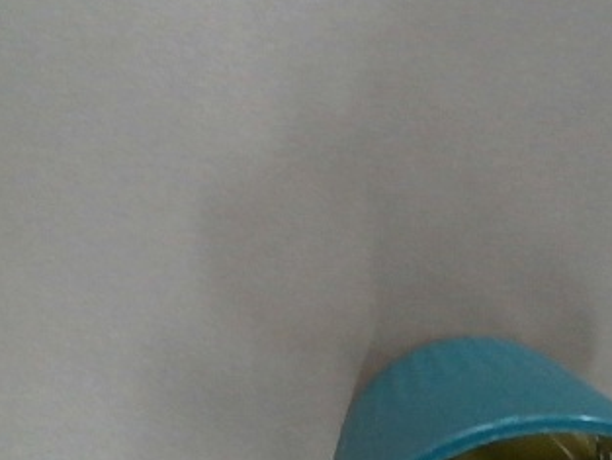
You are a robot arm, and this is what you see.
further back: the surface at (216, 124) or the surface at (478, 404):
the surface at (216, 124)
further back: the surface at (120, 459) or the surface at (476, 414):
the surface at (120, 459)
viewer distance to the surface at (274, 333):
20.7 cm
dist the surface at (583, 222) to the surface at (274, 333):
9.0 cm
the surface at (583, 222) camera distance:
20.1 cm
